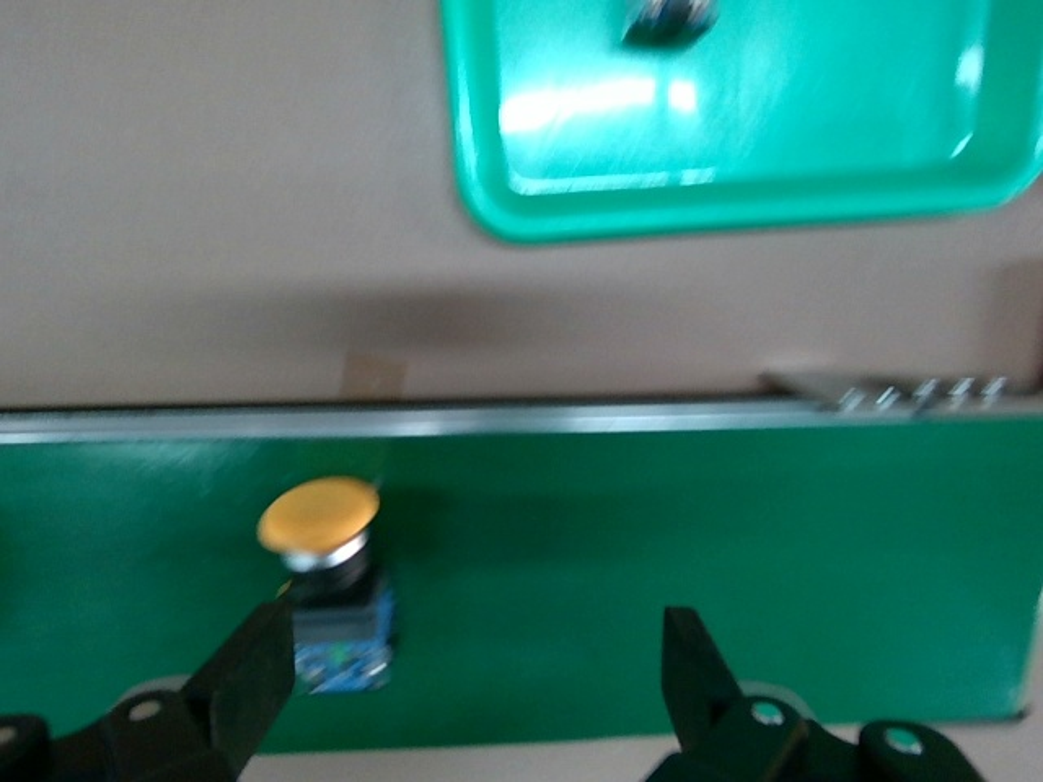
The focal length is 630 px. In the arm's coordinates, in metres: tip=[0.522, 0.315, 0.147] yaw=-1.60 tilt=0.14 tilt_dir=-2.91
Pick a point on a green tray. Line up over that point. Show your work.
Green tray: pixel (812, 109)
Spot straight below the gripper: (487, 495)
Offset right in the image ≈ 0.147 m
Offset up in the image ≈ 0.150 m
Image right, in the arm's axes = (cos(yaw), sin(yaw)) = (cos(-1.60), sin(-1.60)) = (-0.029, -1.000)
Image up, in the arm's axes = (-sin(yaw), cos(yaw)) = (1.000, -0.029)
Move = offset right * image right + offset up * image up = 0.147 * (-0.029, -1.000) + 0.150 * (1.000, -0.029) = (0.146, -0.151) m
New position = tip + move = (0.522, 0.315) + (0.146, -0.151) = (0.668, 0.164) m
Length of the move = sqrt(0.146^2 + (-0.151)^2) = 0.210 m
Lined up already (within 0.02 m)? 0.210 >= 0.02, so no
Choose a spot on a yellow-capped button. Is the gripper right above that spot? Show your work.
Yellow-capped button: pixel (320, 514)
Spot straight below the gripper: (487, 495)
Offset right in the image ≈ -0.060 m
Offset up in the image ≈ 0.001 m
Image right, in the arm's axes = (cos(yaw), sin(yaw)) = (cos(-1.60), sin(-1.60)) = (-0.029, -1.000)
Image up, in the arm's axes = (-sin(yaw), cos(yaw)) = (1.000, -0.029)
Move = offset right * image right + offset up * image up = -0.060 * (-0.029, -1.000) + 0.001 * (1.000, -0.029) = (0.003, 0.060) m
New position = tip + move = (0.522, 0.315) + (0.003, 0.060) = (0.525, 0.375) m
Length of the move = sqrt(0.003^2 + 0.060^2) = 0.060 m
Lined up (within 0.02 m)? 0.060 >= 0.02, so no
